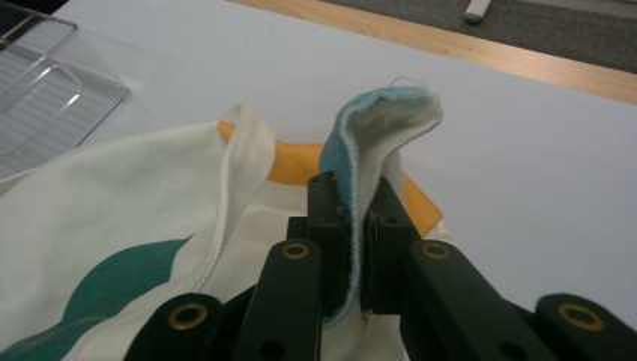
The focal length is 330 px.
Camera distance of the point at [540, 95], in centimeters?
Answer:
27.5 centimeters
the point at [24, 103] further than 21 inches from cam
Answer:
No
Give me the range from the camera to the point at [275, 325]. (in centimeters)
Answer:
5.2 centimeters
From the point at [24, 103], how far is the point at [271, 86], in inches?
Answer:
10.6 inches
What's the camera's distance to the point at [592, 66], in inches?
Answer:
12.0 inches
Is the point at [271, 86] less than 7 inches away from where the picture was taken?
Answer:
No
